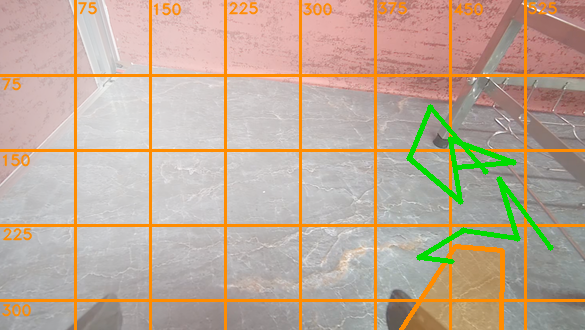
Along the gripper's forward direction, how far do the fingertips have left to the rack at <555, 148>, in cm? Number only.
12.4

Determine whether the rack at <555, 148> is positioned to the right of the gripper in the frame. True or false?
true

